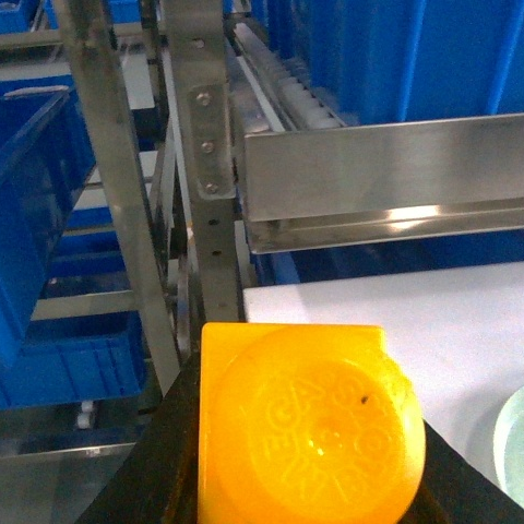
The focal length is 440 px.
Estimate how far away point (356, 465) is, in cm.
6.2
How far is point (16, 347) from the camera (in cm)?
43.2
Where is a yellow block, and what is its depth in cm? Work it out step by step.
Location: (312, 431)
Edges: (201, 423), (423, 423)
Apparent size = 423 - 201 = 222 px
Real size ≈ 3.3 cm
Distance from the camera = focal length * real size / apparent size = 440 * 3.3 / 222 = 6.5 cm
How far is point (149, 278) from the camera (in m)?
0.557
